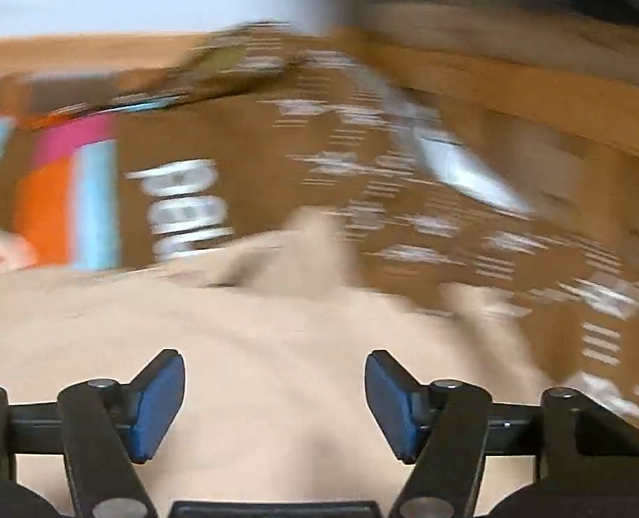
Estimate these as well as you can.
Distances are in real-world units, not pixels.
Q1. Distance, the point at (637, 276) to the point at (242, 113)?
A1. Approximately 47.3 centimeters

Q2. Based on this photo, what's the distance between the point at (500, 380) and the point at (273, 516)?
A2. Approximately 20.4 centimeters

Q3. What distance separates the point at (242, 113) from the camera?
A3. Approximately 60.0 centimeters

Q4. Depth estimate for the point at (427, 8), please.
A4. Approximately 65.9 centimeters

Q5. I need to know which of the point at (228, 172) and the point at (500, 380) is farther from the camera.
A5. The point at (228, 172)

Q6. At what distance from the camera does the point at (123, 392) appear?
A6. Approximately 9.7 centimeters

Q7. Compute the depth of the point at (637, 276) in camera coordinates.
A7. Approximately 26.2 centimeters

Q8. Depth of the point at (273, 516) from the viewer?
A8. Approximately 5.7 centimeters

